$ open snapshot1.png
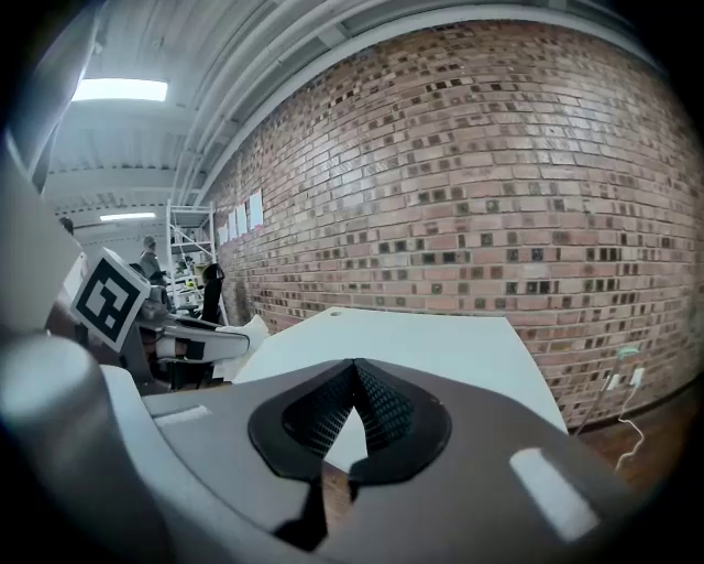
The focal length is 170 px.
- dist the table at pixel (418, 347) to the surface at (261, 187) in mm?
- 1501 mm
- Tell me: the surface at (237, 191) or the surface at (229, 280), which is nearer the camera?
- the surface at (237, 191)
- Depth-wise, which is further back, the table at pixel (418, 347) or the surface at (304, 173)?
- the surface at (304, 173)
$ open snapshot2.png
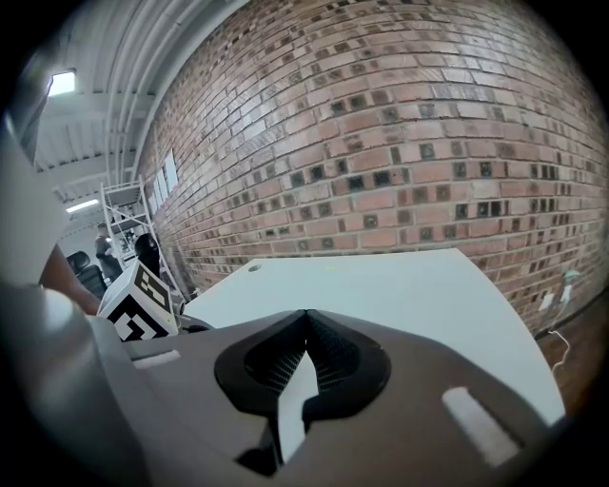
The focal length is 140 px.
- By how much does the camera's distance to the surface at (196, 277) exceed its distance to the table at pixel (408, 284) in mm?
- 896 mm
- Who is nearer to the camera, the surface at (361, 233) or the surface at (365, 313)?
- the surface at (365, 313)
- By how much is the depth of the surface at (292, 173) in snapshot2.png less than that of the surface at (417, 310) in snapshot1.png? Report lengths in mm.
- 208 mm
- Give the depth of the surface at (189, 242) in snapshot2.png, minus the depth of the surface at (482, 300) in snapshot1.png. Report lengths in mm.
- 449 mm
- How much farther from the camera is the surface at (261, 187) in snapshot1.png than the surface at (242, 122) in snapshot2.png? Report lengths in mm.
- 678 mm
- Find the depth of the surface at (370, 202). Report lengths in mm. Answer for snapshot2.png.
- 401 mm
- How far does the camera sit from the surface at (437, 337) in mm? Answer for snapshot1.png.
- 461 mm
